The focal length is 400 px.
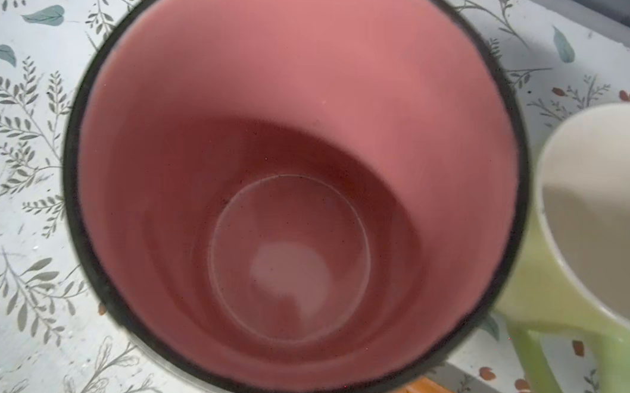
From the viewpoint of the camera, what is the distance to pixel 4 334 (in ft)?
0.726

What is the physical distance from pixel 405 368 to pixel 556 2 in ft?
1.172

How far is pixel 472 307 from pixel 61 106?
290 millimetres

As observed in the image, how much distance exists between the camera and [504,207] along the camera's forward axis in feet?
0.251

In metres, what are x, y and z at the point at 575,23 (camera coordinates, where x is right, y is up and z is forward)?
(0.190, 0.120, 0.298)

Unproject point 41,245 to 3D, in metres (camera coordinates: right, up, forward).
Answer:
(-0.166, -0.027, 0.237)

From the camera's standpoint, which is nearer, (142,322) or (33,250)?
(142,322)

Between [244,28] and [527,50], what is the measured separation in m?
0.264

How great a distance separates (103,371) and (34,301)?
0.189 ft

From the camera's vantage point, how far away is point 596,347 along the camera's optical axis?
5.77 inches

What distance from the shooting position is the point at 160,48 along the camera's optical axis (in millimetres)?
85

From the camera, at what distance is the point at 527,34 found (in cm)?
29.4

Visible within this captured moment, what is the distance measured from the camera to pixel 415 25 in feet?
0.295

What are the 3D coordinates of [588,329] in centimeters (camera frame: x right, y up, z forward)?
(9.5, -4.3, 14.7)

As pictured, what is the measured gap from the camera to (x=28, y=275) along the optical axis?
0.231 meters

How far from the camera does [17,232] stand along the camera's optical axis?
238mm

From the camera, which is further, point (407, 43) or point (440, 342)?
point (407, 43)

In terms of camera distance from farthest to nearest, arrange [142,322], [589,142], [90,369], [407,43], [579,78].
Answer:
[579,78]
[90,369]
[589,142]
[407,43]
[142,322]

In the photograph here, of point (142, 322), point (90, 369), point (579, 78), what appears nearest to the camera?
point (142, 322)

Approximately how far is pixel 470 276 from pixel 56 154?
26.9 centimetres

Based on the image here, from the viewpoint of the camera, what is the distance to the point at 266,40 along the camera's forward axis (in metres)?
0.099

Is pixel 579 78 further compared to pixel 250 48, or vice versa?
pixel 579 78

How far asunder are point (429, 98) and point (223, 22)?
2.04 inches
